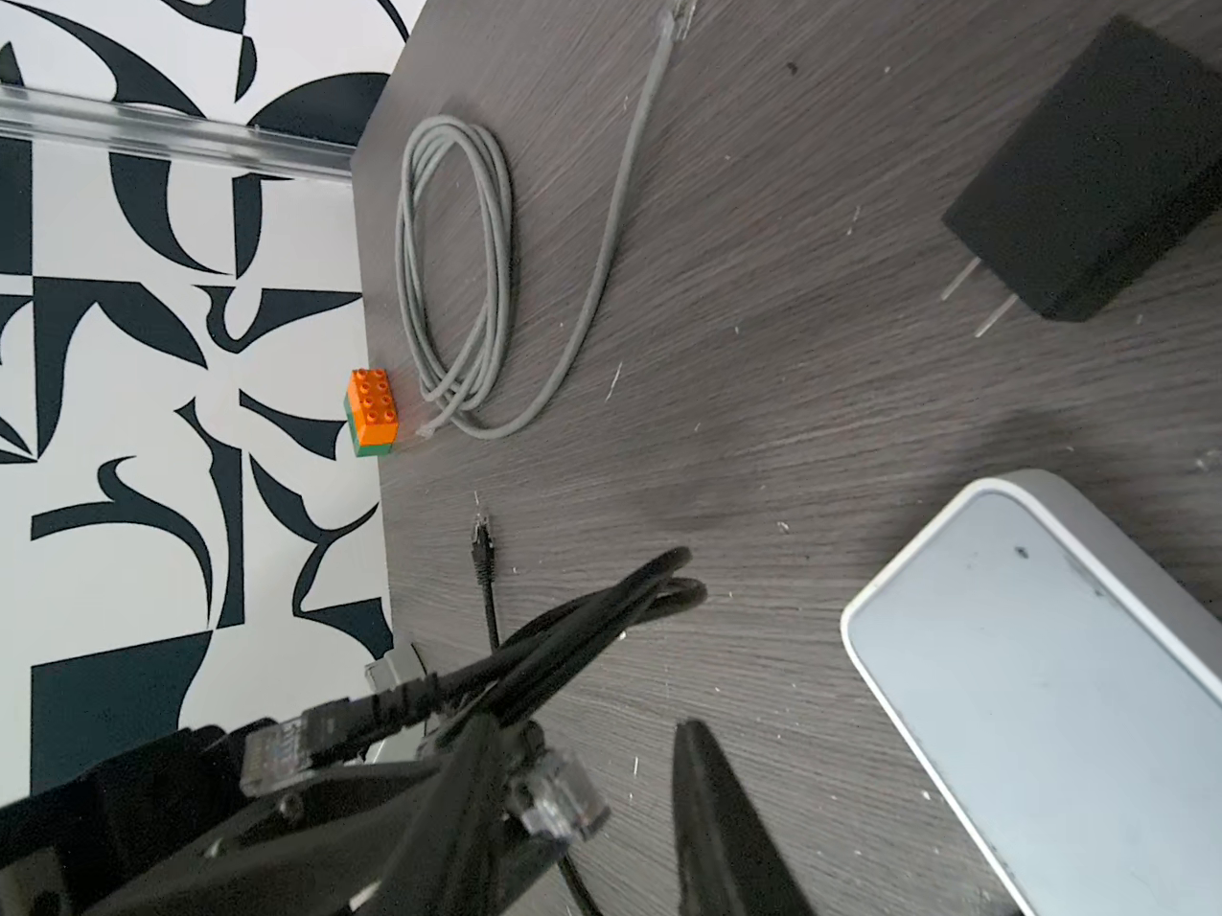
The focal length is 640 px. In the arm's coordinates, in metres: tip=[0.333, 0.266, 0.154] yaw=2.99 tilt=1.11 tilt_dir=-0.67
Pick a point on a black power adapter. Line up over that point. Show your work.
Black power adapter: at (1103, 169)
Going straight down, the gripper lands at: (998, 607)
Error right in the picture ≈ 0.022 m
Error up in the picture ≈ 0.090 m
Picture right, in the arm's axes = (cos(yaw), sin(yaw)) = (cos(2.99), sin(2.99)) = (-0.989, 0.151)
Picture up, in the arm's axes = (-sin(yaw), cos(yaw)) = (-0.151, -0.989)
Move = error right × picture right + error up × picture up = 0.022 × (-0.989, 0.151) + 0.090 × (-0.151, -0.989) = (-0.035, -0.086) m
New position = tip + move = (0.333, 0.266) + (-0.035, -0.086) = (0.298, 0.180) m
Length of the move = √((-0.035)² + (-0.086)²) = 0.093 m
Already lined up (within 0.02 m)? 0.093 ≥ 0.02, so no
